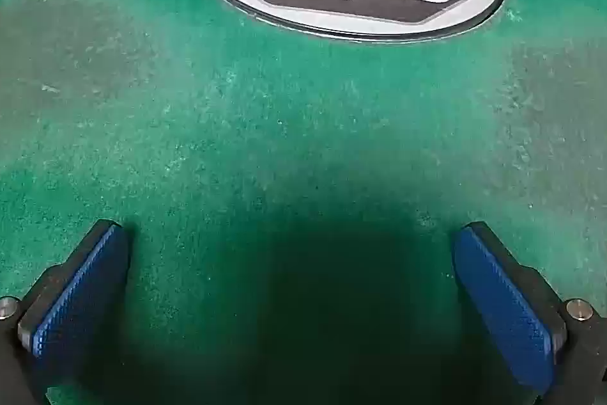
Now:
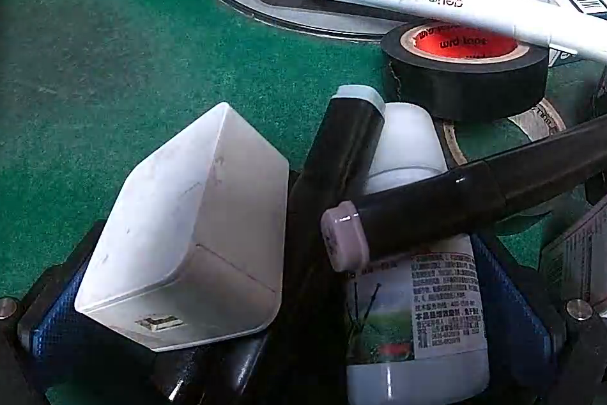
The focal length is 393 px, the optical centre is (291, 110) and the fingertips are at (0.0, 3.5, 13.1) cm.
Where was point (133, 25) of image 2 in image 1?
[136, 24]
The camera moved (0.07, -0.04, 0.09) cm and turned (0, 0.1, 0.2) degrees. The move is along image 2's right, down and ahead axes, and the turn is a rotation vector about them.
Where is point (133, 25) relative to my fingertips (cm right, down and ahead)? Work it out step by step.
Match in image 1: (136, 24)
Lens distortion: too large to triangulate
Depth by eye ≈ 17.0 cm
Right of the camera ≈ -7.4 cm
Down from the camera ≈ -4.0 cm
From the fingertips = (right, down, depth) − fingertips = (-7.4, -4.0, 17.0) − (0.0, 3.5, 13.1) = (-7.4, -7.5, 3.9) cm
Between the fingers? no
